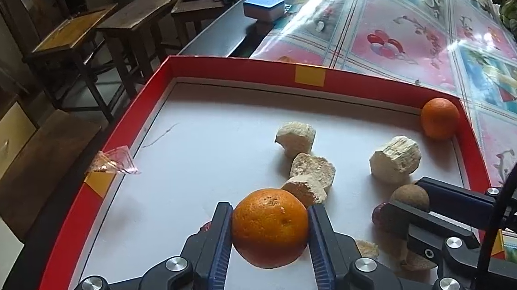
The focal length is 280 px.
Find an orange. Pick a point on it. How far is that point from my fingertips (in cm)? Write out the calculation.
Where the fingertips would meet: at (268, 219), depth ~ 13.1 cm
Orange: at (268, 221), depth ~ 10.4 cm
Forward = object depth - fingertip depth = 10.4 - 13.1 = -2.7 cm
Right of the fingertips ~ 0.0 cm
Down from the fingertips ~ -0.6 cm
Distance = sqrt(forward**2 + right**2 + down**2) = sqrt((-2.7)**2 + 0.0**2 + (-0.6)**2) = 2.8 cm
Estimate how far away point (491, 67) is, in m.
0.286
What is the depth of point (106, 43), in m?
1.126
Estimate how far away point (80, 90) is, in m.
1.440
